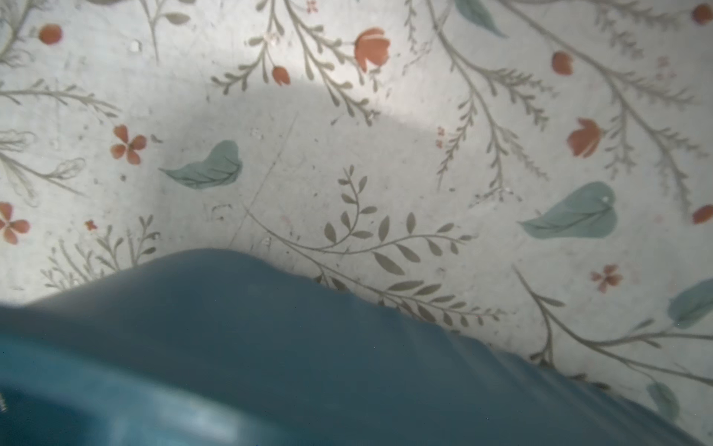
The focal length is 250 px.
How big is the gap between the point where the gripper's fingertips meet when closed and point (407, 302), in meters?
0.03

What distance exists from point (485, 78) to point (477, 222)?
45 millimetres

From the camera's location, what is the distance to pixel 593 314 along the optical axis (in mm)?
96

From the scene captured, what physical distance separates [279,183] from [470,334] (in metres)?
0.09

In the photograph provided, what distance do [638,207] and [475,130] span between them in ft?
0.21

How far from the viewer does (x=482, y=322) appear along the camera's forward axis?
3.80 inches

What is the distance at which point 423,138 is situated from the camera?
8.6 centimetres

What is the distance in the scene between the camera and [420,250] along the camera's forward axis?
9.2 centimetres

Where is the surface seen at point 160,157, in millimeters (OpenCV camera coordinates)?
(-65, -20, 87)

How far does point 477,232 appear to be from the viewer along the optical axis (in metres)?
0.09

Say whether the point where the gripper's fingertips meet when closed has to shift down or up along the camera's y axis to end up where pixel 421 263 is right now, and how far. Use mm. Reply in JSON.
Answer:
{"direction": "up", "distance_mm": 35}

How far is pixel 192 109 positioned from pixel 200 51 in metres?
0.02

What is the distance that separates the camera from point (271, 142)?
3.39 inches

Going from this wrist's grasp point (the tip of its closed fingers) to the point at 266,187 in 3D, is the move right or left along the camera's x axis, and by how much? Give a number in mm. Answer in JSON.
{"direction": "left", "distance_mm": 29}

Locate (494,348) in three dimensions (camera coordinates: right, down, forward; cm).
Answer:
(5.8, 4.7, 9.8)

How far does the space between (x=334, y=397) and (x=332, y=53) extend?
0.295 ft

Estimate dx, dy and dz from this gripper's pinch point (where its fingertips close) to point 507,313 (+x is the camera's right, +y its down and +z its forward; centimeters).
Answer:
(6.1, -1.7, 0.1)

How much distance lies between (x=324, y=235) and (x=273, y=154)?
0.03 m

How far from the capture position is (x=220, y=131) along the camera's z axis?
86 millimetres

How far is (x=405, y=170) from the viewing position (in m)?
0.09

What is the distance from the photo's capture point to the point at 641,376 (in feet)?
0.33

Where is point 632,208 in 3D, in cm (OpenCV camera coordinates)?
(10.2, -0.3, 8.9)
